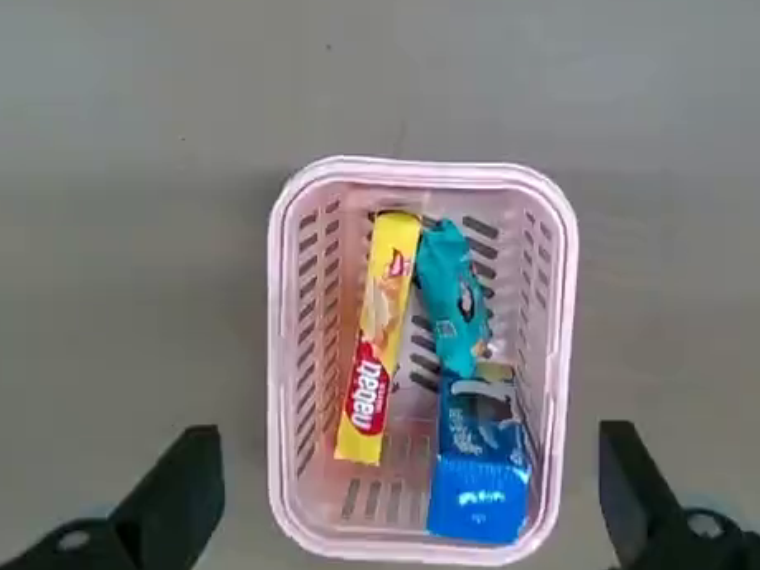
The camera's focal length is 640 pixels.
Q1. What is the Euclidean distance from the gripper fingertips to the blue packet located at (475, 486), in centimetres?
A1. 27.7 cm

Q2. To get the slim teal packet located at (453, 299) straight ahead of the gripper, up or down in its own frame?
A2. down

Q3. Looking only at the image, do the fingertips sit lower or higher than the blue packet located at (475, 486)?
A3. higher

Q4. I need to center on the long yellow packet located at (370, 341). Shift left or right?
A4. left

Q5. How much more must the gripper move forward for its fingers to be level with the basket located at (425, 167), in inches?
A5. 10.1 in

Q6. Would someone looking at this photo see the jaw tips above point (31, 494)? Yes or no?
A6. yes

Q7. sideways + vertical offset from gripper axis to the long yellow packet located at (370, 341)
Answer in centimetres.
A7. left: 5.3 cm, down: 8.6 cm

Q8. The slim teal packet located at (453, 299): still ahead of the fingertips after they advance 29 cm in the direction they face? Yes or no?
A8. yes

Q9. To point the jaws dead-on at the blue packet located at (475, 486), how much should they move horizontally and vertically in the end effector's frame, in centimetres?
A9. right: 2.2 cm, down: 15.2 cm

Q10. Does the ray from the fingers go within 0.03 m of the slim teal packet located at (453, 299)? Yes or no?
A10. no

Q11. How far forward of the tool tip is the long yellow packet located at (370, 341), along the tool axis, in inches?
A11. 12.4 in

